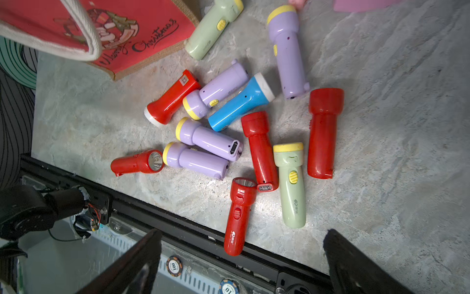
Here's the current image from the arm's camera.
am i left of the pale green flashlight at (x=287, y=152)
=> yes
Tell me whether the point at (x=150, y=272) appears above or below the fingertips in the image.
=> In the image, the point at (x=150, y=272) is below the fingertips.
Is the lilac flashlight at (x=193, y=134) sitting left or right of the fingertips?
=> Left, that's it.
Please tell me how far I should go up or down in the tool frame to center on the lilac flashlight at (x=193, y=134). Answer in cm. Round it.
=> The gripper's vertical error to the lilac flashlight at (x=193, y=134), expressed in its own frame, is 3 centimeters down.
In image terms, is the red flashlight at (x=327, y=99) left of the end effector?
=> no
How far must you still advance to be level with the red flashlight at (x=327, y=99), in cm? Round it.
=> 17 centimeters from the fingertips.
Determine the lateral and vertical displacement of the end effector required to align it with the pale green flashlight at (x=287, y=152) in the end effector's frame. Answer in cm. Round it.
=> Go 7 centimeters to the right and 3 centimeters down.
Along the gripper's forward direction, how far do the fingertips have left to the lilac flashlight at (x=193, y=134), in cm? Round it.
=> About 21 centimeters, forward only.
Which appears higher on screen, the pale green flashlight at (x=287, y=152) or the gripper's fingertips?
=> In the 2D image, the pale green flashlight at (x=287, y=152) appears higher than the gripper's fingertips.
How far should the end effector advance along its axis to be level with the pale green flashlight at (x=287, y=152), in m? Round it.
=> Around 0.15 meters to go.
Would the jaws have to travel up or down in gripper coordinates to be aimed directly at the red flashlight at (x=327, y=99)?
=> In the gripper's frame, pointing straight at the red flashlight at (x=327, y=99) requires the gripper to move up.
